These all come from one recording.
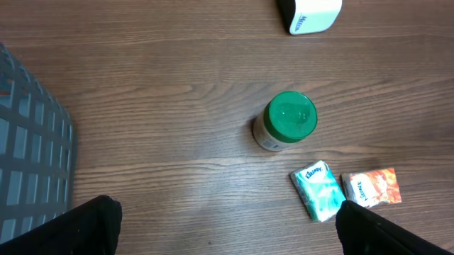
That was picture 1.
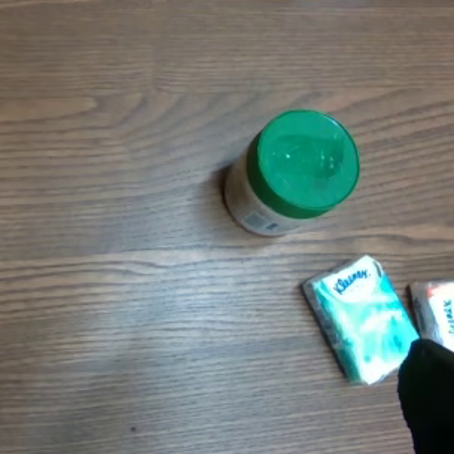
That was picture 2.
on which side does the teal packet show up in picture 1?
right
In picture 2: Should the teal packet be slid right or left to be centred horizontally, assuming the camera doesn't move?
left
